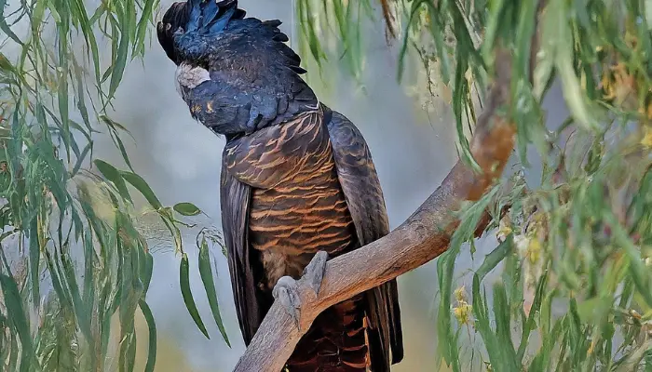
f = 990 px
[request] What's the distance to the tree branch from the camera position? Answer in a sentence.
[reply] It's about 103.5 centimetres away.
[request] Say the depth of the green leaf at 210,287. Tell me briefly.
[reply] Maybe 120.6 centimetres.
[request] Tell me the distance from the camera to point 290,103. Tell me briefly.
[reply] Maybe 119.0 centimetres.
[request] what depth is point 298,261 at
Answer in a sentence.
[reply] The camera is 120.5 centimetres from point 298,261.
[request] What's the z-distance of point 242,145 from the camera? Answer in a sentence.
[reply] It's about 117.4 centimetres away.
